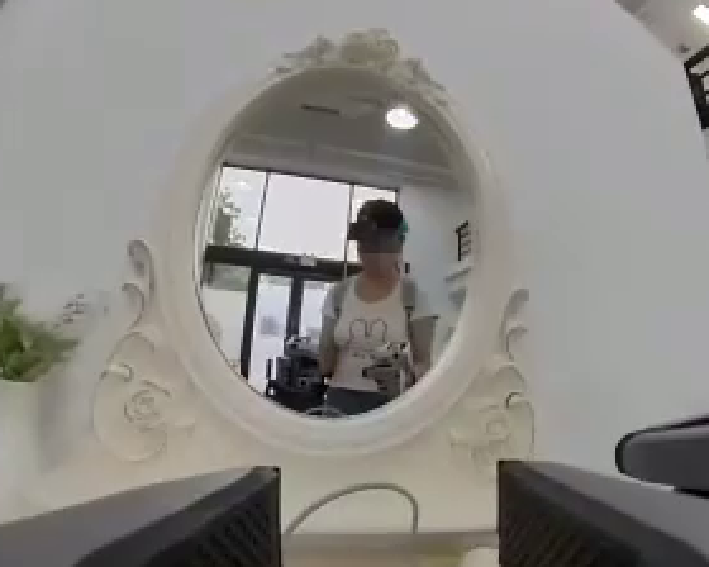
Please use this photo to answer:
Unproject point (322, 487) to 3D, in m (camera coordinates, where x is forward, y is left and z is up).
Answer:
(0.502, 0.047, -0.287)

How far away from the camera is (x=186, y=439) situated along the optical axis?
48.9 cm

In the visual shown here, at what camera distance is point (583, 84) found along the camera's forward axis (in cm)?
75.5

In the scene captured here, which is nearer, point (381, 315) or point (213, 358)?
point (213, 358)

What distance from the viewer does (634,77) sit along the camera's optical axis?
812 mm

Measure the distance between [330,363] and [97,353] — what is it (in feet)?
1.123

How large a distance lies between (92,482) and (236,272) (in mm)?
372

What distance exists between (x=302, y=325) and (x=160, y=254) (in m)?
0.234

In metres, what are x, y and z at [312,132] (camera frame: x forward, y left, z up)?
(0.638, 0.075, 0.263)

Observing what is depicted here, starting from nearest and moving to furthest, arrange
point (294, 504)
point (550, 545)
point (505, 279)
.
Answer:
point (550, 545) → point (294, 504) → point (505, 279)

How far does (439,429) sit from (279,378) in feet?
0.825

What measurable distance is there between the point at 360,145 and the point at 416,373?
402mm

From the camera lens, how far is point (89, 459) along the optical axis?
45.7cm

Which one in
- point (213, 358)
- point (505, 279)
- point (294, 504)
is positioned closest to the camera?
point (294, 504)

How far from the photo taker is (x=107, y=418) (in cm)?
47.0

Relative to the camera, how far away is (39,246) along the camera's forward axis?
508 millimetres

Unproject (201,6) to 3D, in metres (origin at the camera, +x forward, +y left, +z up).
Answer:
(0.627, 0.310, 0.540)

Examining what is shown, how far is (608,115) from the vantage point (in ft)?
2.468

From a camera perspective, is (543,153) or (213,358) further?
(543,153)

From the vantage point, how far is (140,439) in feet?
1.557

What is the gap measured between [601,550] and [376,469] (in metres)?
0.508

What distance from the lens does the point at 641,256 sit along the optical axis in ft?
2.262

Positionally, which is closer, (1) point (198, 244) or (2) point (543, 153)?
(1) point (198, 244)
